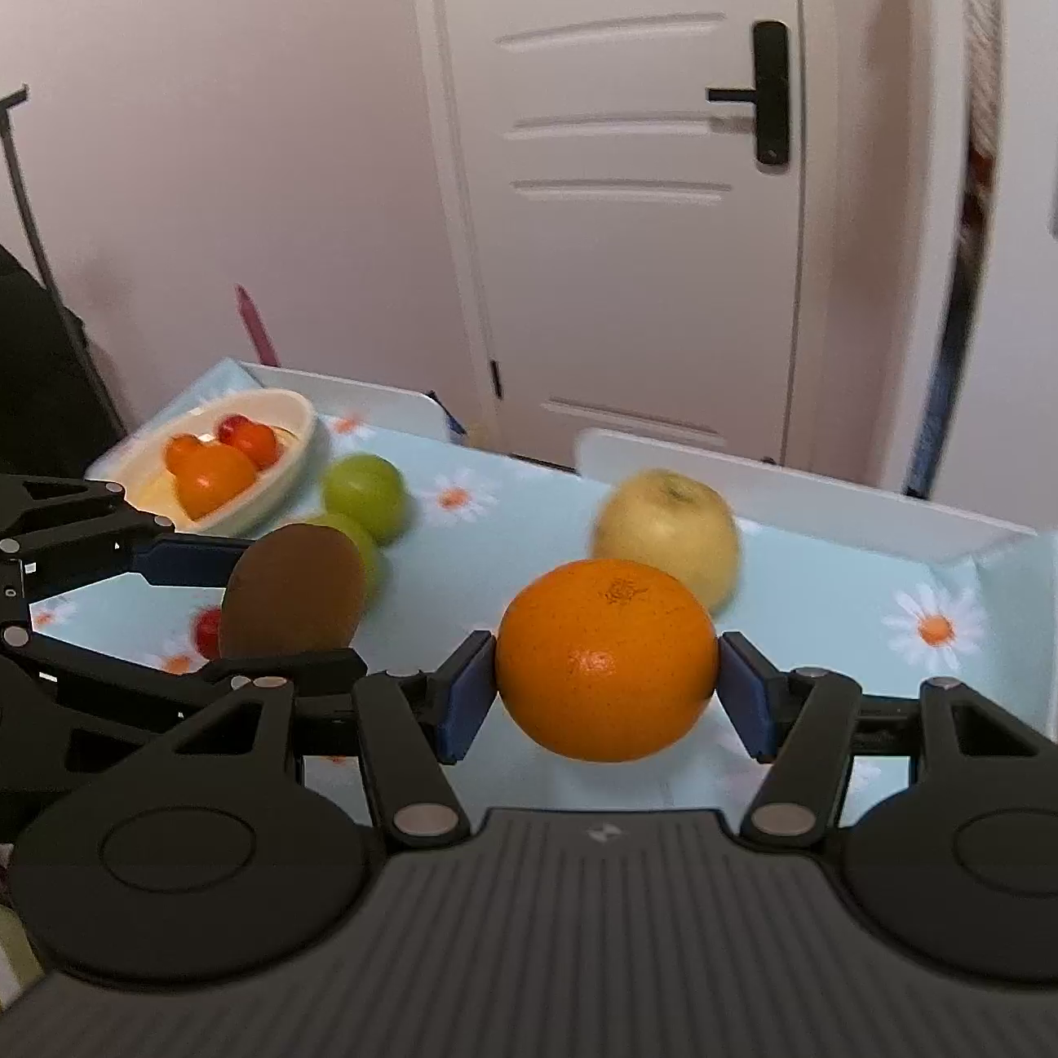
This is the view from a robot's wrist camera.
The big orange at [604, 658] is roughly 4.8 cm across.
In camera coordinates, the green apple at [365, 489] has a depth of 32.4 cm.
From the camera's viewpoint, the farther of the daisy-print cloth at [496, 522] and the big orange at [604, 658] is the daisy-print cloth.
